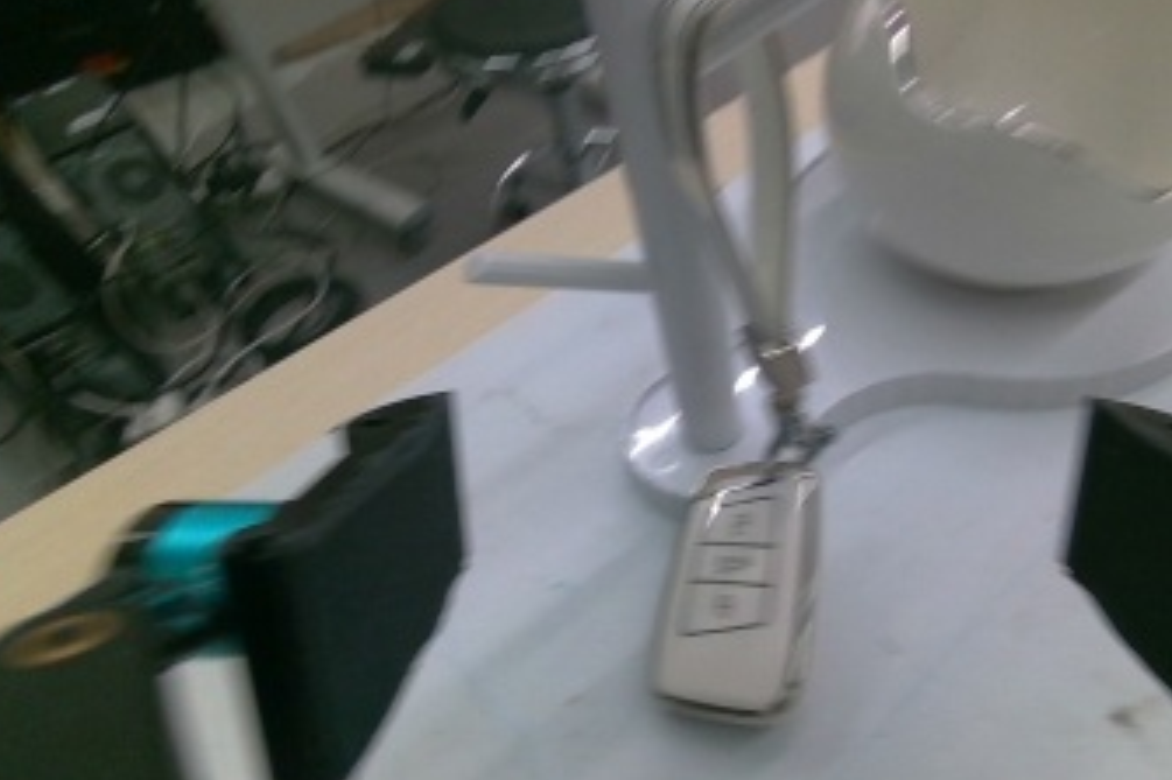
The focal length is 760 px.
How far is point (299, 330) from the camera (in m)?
1.352
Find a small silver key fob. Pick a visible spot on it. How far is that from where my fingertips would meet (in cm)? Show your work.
Where the fingertips would meet: pixel (754, 449), depth ≈ 11.4 cm
Small silver key fob: pixel (732, 652), depth ≈ 19.6 cm
Ahead = object depth − fingertip depth = 19.6 − 11.4 = 8.2 cm
Right of the fingertips ≈ 0.2 cm
Down from the fingertips ≈ 5.8 cm
Straight-line distance = √(ahead² + right² + down²) = √(8.2² + 0.2² + 5.8²) = 10.0 cm
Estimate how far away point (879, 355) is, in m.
0.259
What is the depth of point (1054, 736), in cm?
18.6
